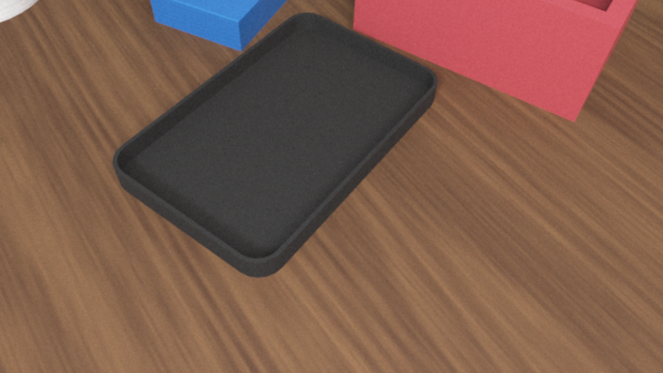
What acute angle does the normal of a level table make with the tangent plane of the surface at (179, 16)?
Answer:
approx. 0°
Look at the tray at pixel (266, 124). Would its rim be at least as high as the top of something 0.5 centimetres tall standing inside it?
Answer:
yep
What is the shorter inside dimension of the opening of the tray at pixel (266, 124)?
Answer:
approx. 8.5 centimetres
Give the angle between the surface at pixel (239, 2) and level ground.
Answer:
approx. 0°
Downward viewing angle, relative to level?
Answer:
approx. 52°
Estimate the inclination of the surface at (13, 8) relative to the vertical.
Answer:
approx. 0°
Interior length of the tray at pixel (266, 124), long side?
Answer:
approx. 13.5 centimetres
